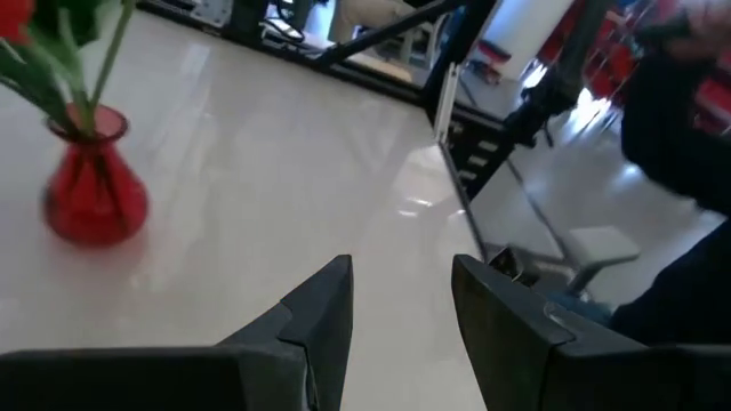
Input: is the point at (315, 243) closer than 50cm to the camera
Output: yes
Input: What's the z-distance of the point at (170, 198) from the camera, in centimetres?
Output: 35.1cm
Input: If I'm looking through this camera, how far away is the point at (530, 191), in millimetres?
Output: 2785mm
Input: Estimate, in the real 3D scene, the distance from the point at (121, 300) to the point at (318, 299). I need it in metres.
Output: 0.263m
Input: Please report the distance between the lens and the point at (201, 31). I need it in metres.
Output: 0.614m
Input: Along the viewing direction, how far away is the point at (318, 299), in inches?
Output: 3.0in
